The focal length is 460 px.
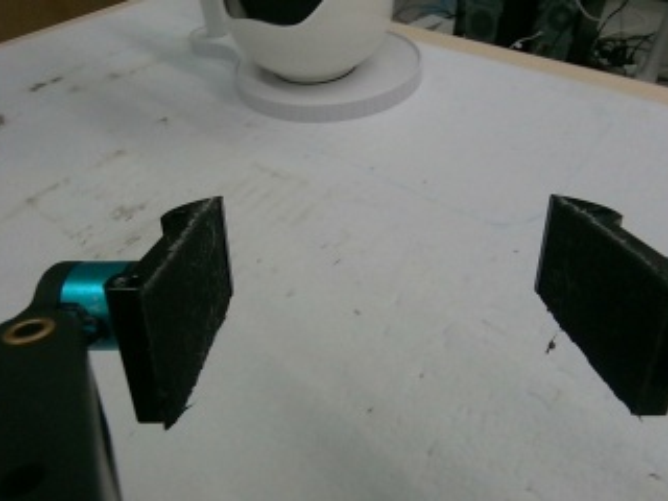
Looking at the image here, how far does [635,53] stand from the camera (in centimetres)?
165.3

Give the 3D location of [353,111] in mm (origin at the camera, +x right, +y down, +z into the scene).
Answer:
(16, -107, 350)

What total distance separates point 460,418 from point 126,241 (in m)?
0.212

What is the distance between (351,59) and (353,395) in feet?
0.868

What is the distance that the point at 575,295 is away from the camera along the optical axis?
9.3 centimetres

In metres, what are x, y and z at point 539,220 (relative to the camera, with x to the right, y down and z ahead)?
(0.119, -0.018, 0.257)

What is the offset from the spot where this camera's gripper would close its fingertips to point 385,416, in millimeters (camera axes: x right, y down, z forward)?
(9, 61, 72)

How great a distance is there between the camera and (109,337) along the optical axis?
8.0 centimetres

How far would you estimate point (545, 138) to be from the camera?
0.315 metres

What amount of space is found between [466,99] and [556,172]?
0.111 metres

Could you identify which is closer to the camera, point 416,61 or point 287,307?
point 287,307

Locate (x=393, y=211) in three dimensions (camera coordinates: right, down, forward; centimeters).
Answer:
(3.6, -2.3, 27.2)

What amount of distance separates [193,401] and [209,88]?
304 mm

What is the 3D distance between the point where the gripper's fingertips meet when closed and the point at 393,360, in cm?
10.1

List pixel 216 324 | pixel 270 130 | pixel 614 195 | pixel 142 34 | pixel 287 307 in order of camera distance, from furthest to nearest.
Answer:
pixel 142 34 → pixel 270 130 → pixel 614 195 → pixel 287 307 → pixel 216 324

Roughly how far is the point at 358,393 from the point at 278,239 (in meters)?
0.107

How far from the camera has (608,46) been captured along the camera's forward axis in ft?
5.541

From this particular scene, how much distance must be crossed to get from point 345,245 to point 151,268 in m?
0.181

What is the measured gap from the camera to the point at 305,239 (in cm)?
26.2

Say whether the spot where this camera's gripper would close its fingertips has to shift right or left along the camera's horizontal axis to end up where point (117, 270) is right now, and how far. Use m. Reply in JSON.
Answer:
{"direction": "left", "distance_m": 0.052}

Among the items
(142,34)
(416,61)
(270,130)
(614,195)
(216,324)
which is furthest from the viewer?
(142,34)

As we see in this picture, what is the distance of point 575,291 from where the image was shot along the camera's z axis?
0.305 feet

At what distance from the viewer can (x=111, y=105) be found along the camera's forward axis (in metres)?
0.403

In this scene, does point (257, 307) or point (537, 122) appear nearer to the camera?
point (257, 307)

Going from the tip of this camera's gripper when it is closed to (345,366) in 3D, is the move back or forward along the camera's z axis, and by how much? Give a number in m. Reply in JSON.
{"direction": "forward", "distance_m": 0.090}

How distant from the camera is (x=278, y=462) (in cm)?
17.6

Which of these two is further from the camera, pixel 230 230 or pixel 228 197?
pixel 228 197
